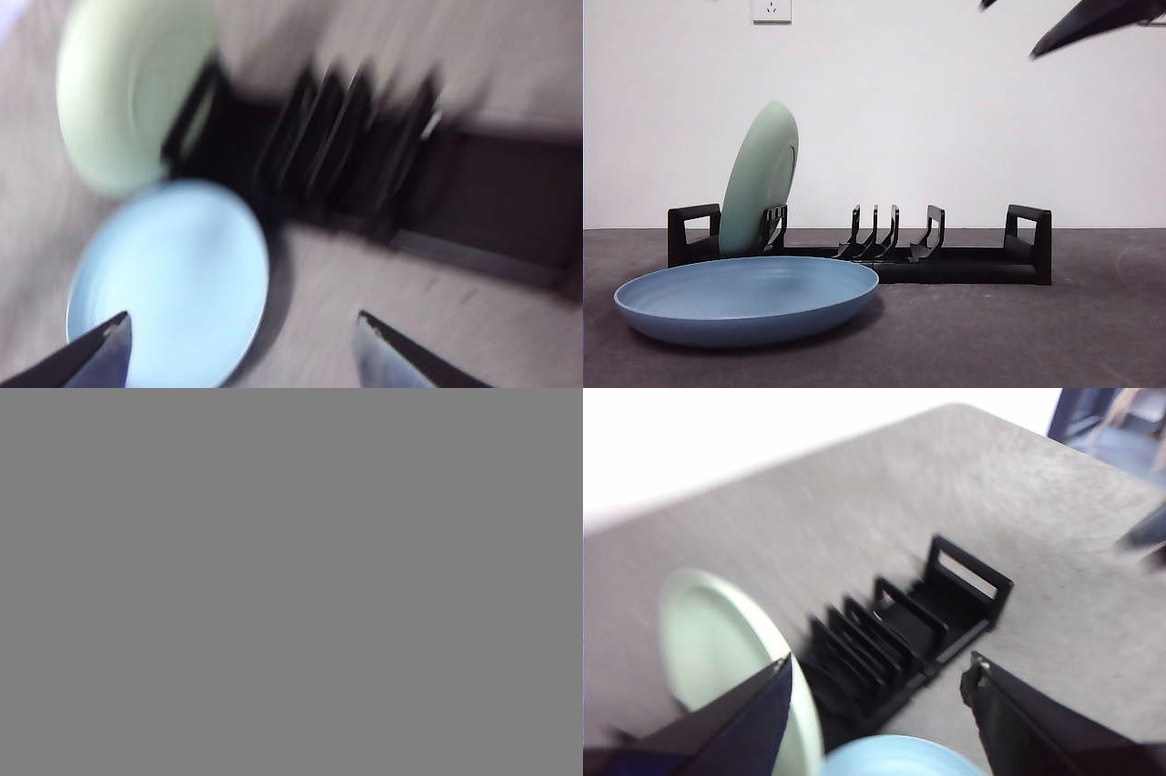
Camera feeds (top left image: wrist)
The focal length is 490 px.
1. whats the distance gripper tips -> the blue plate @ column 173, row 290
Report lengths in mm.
317 millimetres.
